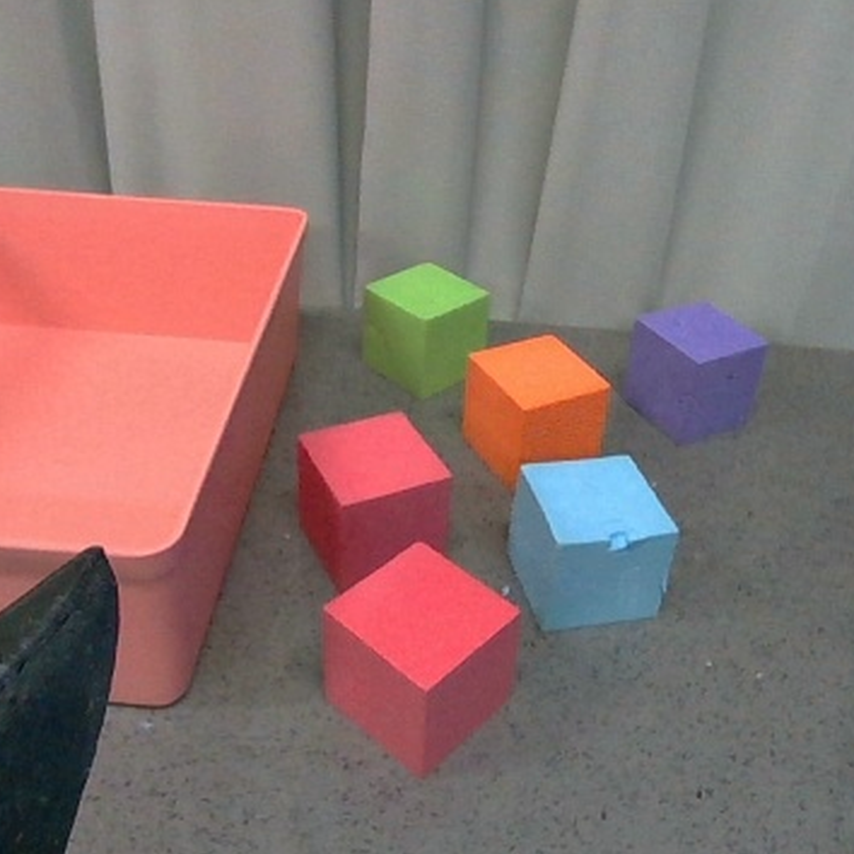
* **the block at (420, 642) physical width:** 8.3 cm
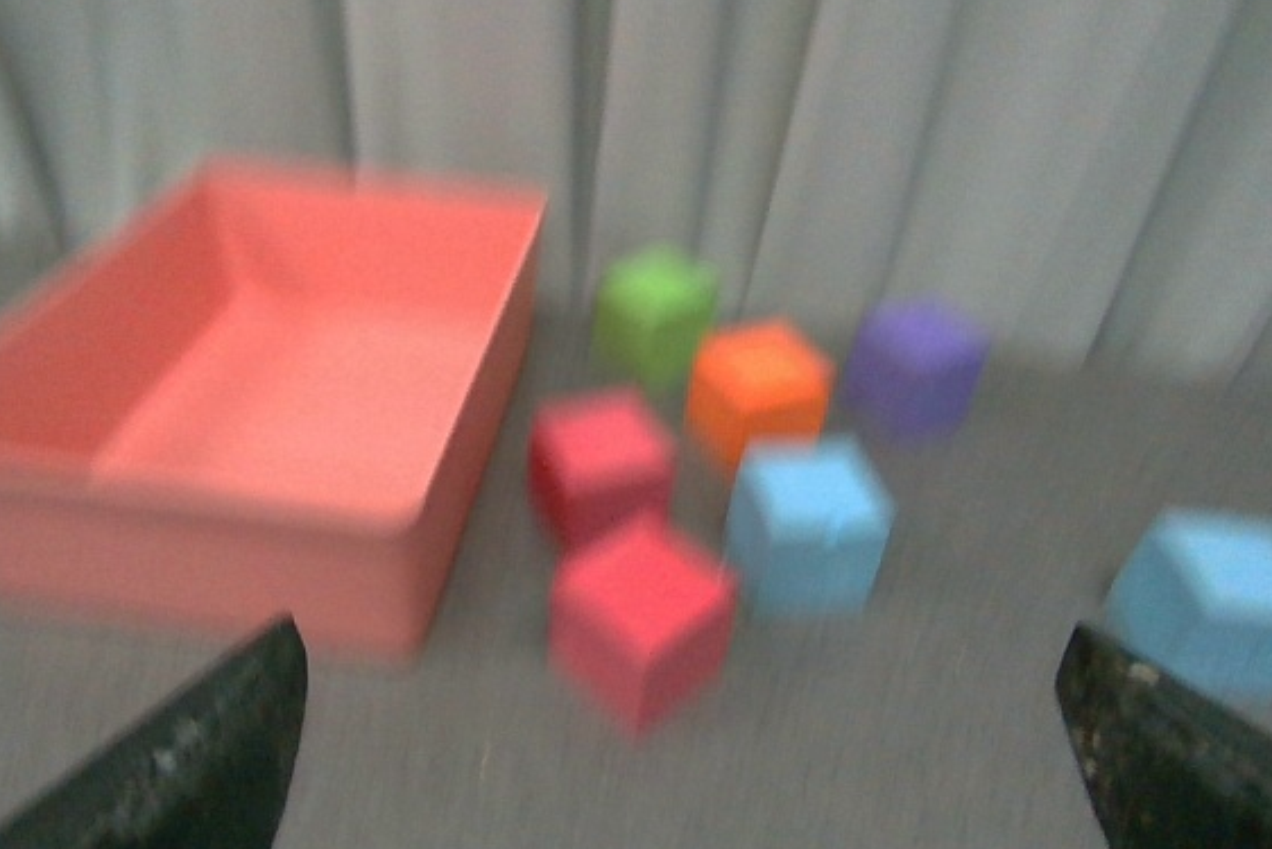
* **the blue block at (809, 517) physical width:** 8.6 cm
